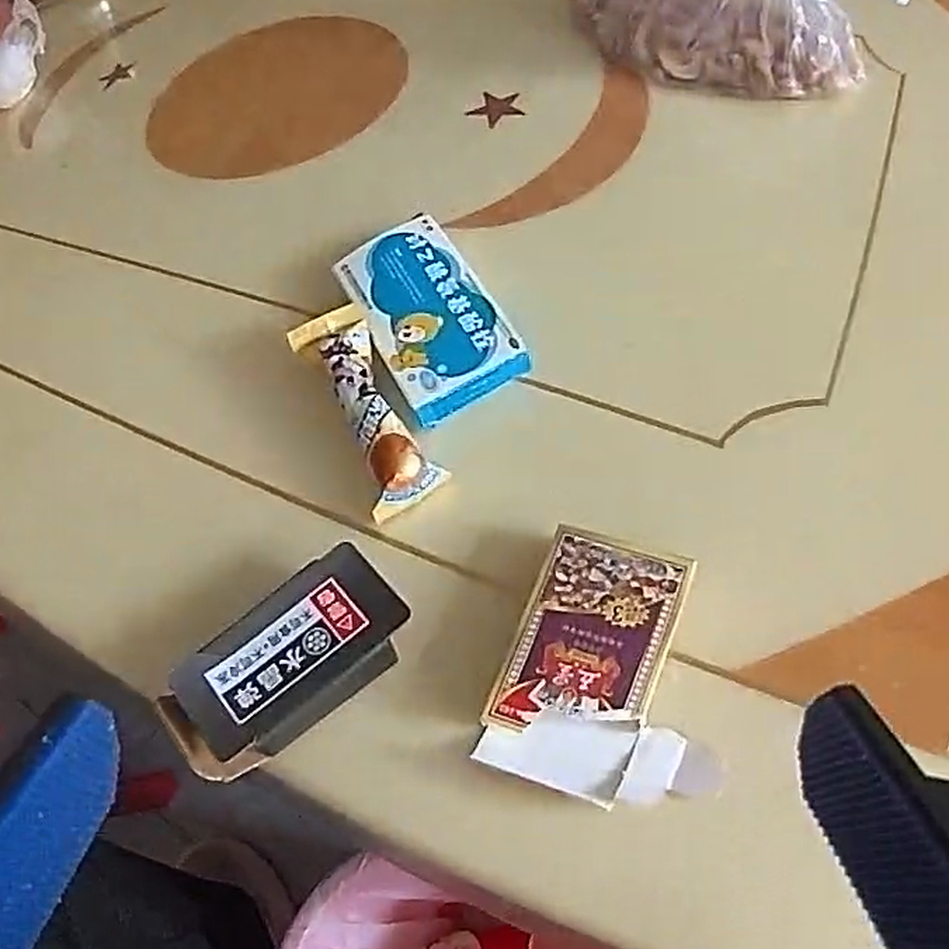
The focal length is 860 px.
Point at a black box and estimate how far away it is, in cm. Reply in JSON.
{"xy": [288, 668], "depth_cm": 33.9}
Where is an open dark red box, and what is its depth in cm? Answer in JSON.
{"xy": [594, 654], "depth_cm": 32.5}
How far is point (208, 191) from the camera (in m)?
0.54
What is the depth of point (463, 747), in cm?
33.9
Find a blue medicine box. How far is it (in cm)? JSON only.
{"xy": [433, 322], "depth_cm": 41.9}
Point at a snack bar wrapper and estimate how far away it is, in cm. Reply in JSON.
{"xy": [376, 427], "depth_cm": 38.6}
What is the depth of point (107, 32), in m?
0.71
